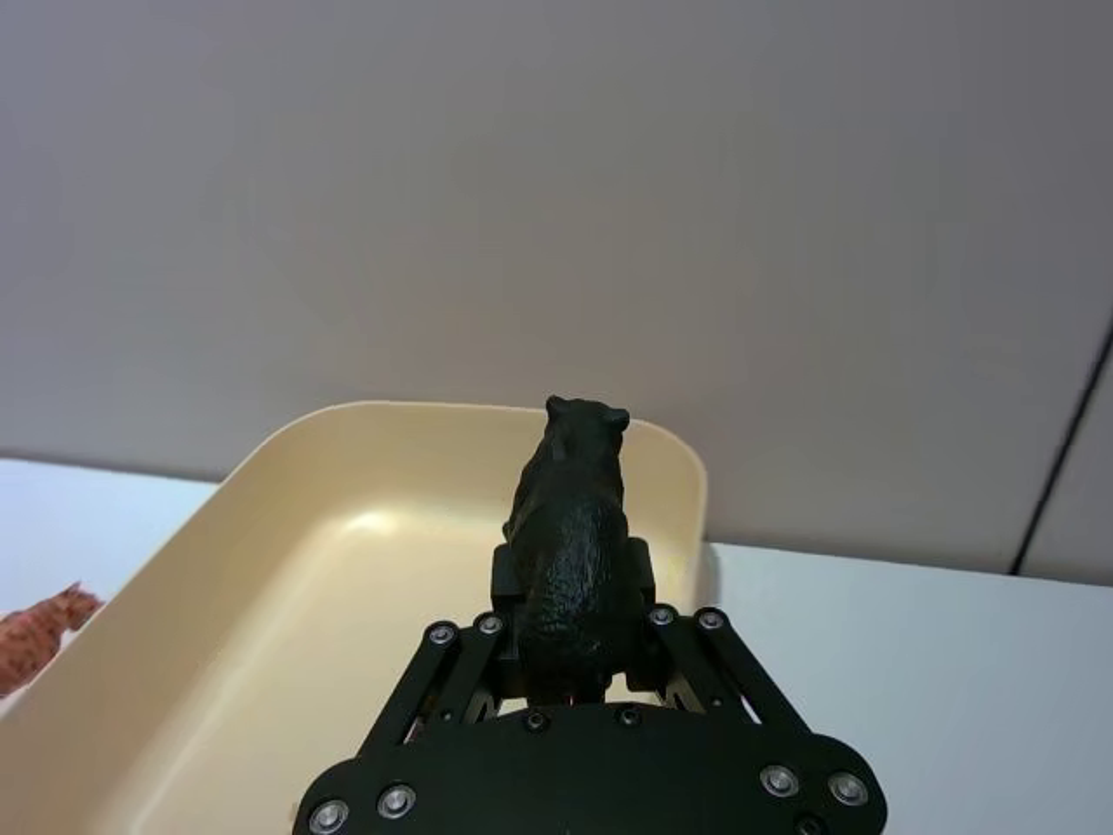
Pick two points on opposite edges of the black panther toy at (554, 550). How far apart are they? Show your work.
Real span ≈ 2.5 cm
Edge pixels: (513, 553), (624, 545)
Span in the image = √((624 - 513)² + (553 - 545)²) = 111 px
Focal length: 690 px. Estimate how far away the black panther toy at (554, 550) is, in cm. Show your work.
Distance from the camera = focal length · real span / span in the image = 690 · 2.5 / 111 = 15.5 cm
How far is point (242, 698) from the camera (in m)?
0.34
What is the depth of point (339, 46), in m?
0.26
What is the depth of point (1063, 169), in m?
0.23
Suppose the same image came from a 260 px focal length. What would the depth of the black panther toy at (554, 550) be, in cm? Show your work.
Distance from the camera = focal length · real span / span in the image = 260 · 2.5 / 111 = 5.9 cm
